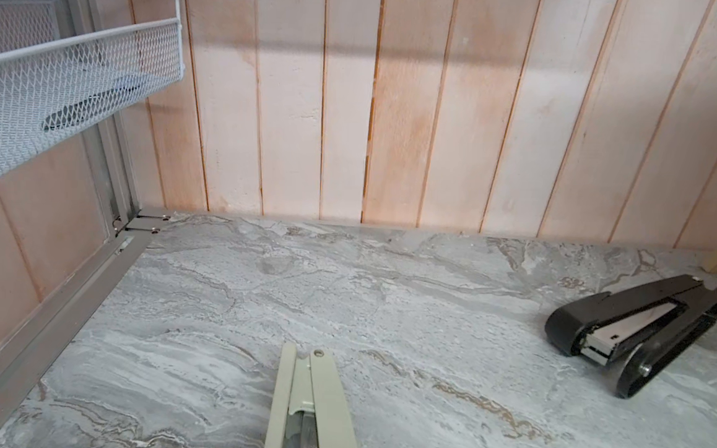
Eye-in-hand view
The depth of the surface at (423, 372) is 28 centimetres.
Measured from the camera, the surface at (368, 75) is 44 centimetres away.
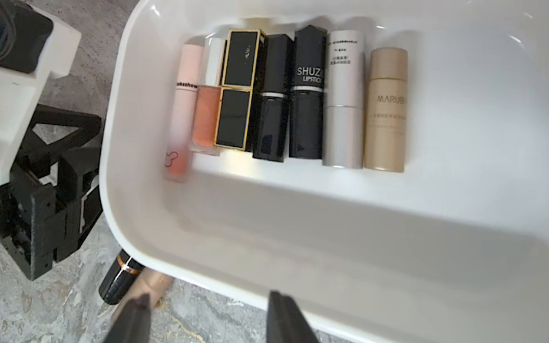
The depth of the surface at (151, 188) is 26 centimetres.
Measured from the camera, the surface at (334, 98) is 23 centimetres away.
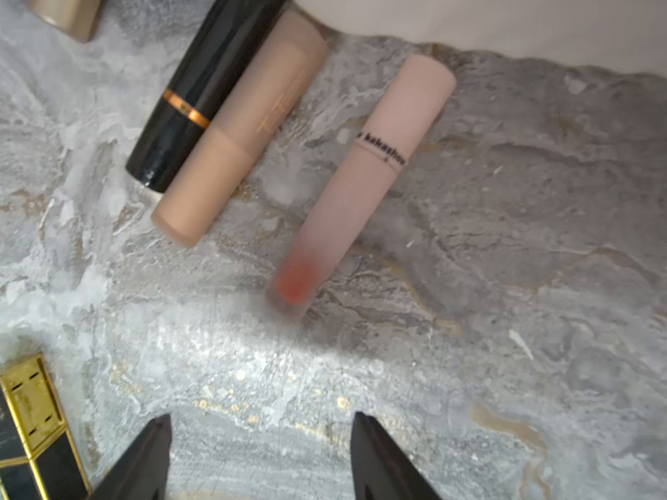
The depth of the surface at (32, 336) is 14 centimetres.
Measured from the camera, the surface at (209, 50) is 11 centimetres away.
